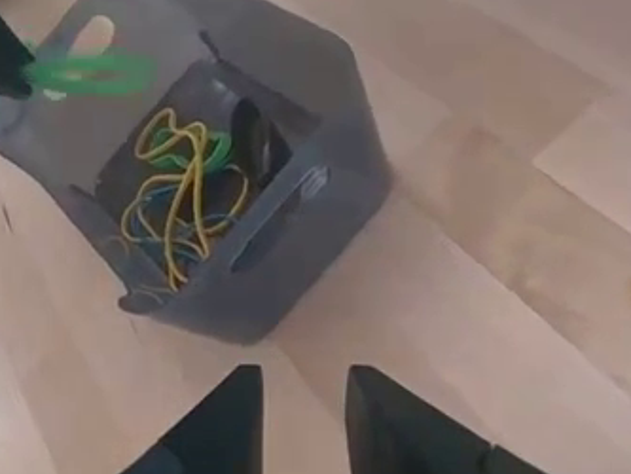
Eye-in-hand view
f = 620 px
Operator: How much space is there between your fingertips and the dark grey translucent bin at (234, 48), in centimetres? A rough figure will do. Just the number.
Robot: 31
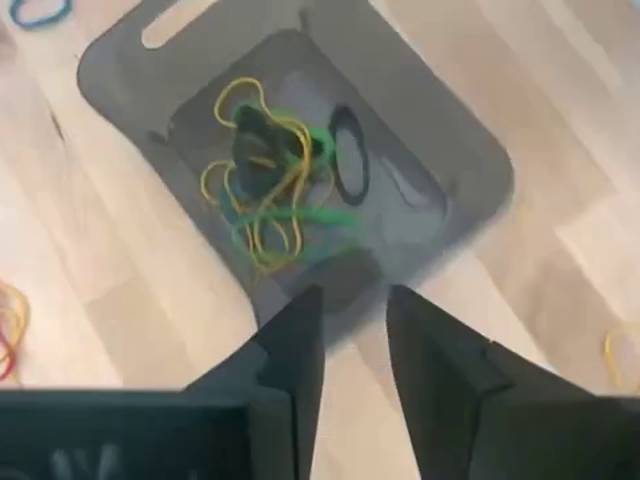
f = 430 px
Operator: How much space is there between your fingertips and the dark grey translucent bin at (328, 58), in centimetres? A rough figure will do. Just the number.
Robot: 22
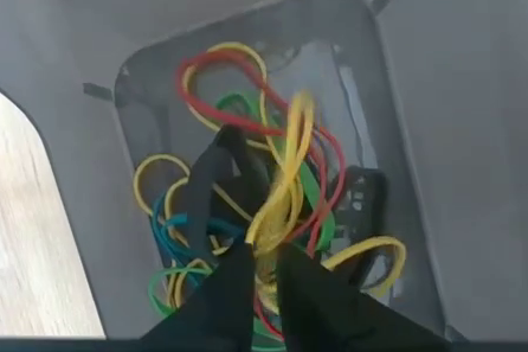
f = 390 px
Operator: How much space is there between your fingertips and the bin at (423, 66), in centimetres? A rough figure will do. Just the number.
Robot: 12
